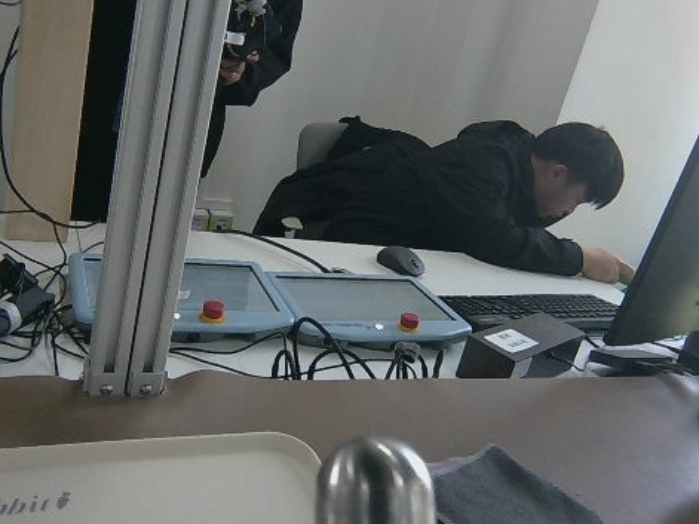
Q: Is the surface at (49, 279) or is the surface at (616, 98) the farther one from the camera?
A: the surface at (616, 98)
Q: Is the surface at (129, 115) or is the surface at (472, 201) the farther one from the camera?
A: the surface at (472, 201)
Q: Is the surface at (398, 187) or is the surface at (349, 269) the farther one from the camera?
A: the surface at (398, 187)
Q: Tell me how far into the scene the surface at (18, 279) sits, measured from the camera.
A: 0.87 m
